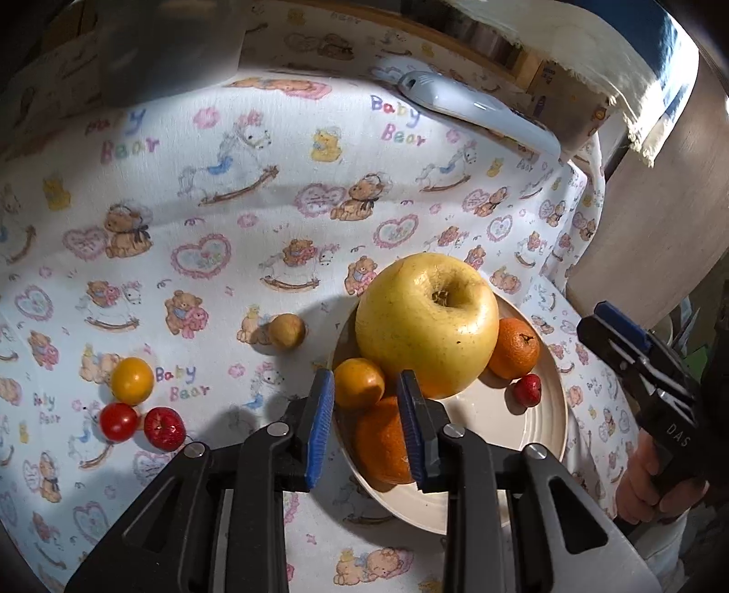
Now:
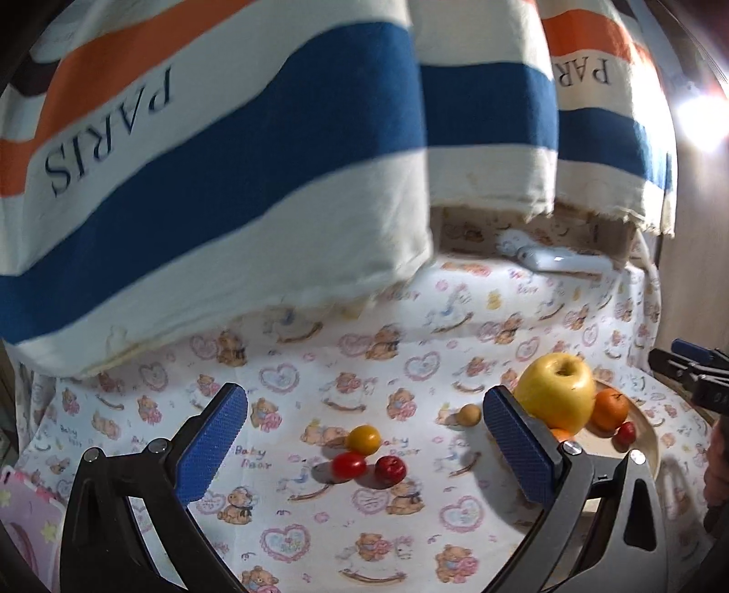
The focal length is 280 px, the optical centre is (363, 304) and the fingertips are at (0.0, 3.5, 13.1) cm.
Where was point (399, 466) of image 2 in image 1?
[170, 427]
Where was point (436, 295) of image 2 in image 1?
[195, 137]
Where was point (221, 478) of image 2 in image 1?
[30, 442]
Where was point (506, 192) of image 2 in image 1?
out of view
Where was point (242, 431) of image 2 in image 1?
[33, 374]
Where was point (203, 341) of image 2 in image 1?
out of view
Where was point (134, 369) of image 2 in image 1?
out of view
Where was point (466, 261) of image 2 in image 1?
[291, 77]
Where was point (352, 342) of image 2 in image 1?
[81, 240]
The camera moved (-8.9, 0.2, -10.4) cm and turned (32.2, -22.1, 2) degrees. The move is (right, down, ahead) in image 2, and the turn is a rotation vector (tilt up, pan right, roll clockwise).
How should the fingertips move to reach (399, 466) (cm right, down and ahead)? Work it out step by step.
Same point in image 1: (170, 427)
Lens distortion: noticeable, but triangulation still works here
Corrected for the turn = (170, 427) rotated by (-32.2, 22.1, -2) degrees = (254, 653)
Shift in y = 653 − 466 = 187 px
Pixels from centre = 653 − 304 = 349 px
Depth = (focal length × move down − pixels from centre × move ahead) ÷ shift = (280 × 0.2 − 349 × (-10.4)) ÷ 187 = (56 − (-3629.6)) ÷ 187 = 3685.6 ÷ 187 = 19.7 cm
Right of the camera ≈ 2.9 cm
Down from the camera ≈ 13.0 cm
From the fingertips = (right, down, depth) − fingertips = (2.9, 13.0, 19.7) − (0.0, 3.5, 13.1) = (2.9, 9.5, 6.6) cm
Between the fingers? no
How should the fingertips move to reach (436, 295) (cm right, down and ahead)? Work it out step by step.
Same point in image 1: (195, 137)
Lens distortion: too large to triangulate
Depth ≈ 22.7 cm
Right of the camera ≈ 6.1 cm
Down from the camera ≈ -0.7 cm
From the fingertips = (right, down, depth) − fingertips = (6.1, -0.7, 22.7) − (0.0, 3.5, 13.1) = (6.1, -4.2, 9.6) cm
Between the fingers? no
